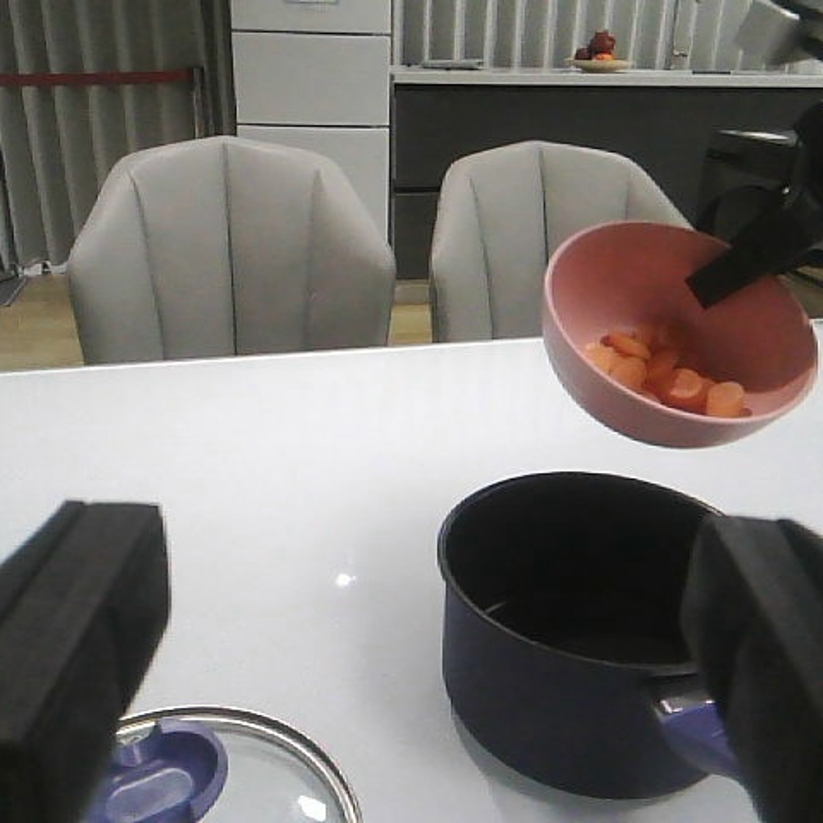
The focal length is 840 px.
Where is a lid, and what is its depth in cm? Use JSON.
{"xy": [189, 763], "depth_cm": 35.0}
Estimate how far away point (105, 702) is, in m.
0.09
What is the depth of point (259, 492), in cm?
64.8
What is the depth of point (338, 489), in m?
0.66
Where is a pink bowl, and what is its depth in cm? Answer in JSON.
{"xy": [616, 275], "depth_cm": 44.8}
